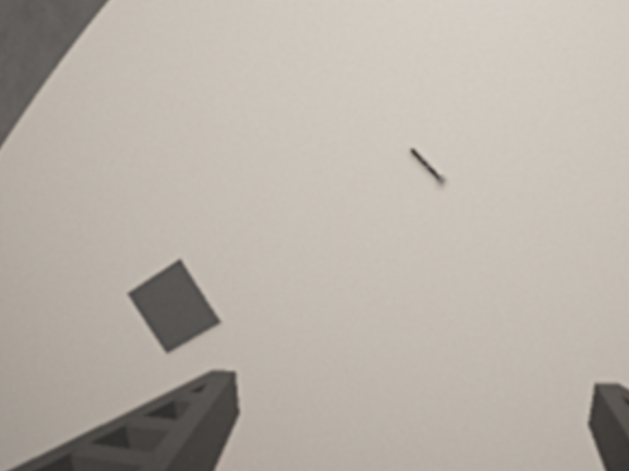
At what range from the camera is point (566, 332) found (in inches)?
15.09

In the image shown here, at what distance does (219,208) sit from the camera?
411 mm

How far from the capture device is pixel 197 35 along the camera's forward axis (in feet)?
1.274

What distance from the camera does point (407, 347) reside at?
1.337 ft

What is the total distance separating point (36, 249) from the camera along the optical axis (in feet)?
1.477

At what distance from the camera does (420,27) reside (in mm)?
359

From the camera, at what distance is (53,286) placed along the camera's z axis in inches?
17.88

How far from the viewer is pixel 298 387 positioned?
431 millimetres
